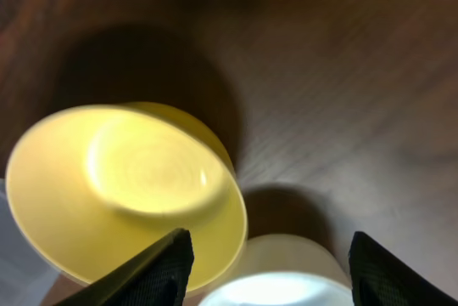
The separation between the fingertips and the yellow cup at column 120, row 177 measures 12.8 centimeters.
